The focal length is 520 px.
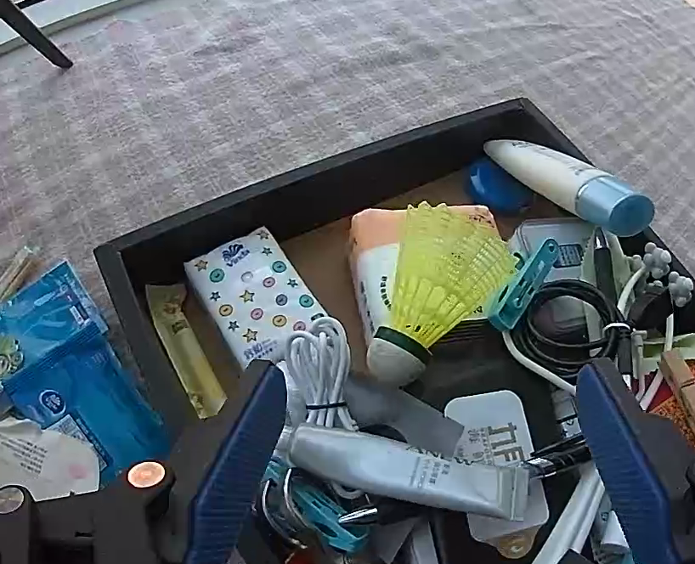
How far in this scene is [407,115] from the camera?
1.326 ft

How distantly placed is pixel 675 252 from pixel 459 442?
0.966ft

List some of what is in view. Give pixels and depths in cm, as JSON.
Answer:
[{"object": "wooden clothespin", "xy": [693, 400], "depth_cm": 23.7}, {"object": "grey tube", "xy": [409, 468], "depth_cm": 20.1}, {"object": "black tray", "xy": [307, 177], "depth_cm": 29.7}, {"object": "white sachet", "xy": [26, 468], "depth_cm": 21.3}]

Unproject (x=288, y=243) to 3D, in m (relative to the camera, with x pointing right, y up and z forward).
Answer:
(-0.037, 0.023, 0.323)

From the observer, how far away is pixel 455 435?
0.692ft

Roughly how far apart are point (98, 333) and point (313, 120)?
0.729ft

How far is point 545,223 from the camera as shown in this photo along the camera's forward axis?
0.292m

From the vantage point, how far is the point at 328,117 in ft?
1.279

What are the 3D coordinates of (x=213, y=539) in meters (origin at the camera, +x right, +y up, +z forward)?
(-0.023, -0.042, 0.076)

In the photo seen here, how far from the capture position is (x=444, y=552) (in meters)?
0.203

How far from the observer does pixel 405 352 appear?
0.221 meters

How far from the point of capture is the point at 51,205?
314mm

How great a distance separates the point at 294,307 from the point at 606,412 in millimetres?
196

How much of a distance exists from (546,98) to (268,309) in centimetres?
34.7

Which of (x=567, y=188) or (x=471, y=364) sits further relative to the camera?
(x=567, y=188)

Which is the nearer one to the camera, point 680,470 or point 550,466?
point 680,470

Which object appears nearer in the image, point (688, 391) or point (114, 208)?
point (688, 391)

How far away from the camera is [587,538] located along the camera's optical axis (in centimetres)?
19.9
